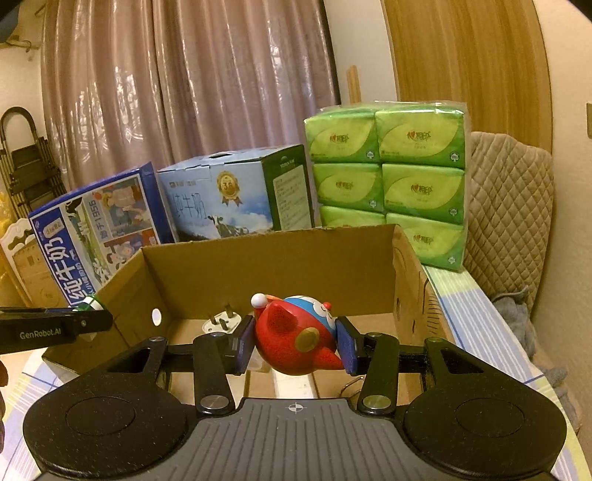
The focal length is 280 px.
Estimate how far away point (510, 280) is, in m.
0.56
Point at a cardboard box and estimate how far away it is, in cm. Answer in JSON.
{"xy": [255, 191], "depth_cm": 38.4}
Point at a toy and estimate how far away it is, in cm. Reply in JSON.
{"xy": [295, 329], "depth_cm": 11.7}
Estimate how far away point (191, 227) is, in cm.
50.3
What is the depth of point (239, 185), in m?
0.39
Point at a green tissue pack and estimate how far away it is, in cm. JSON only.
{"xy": [430, 192], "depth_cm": 35.6}
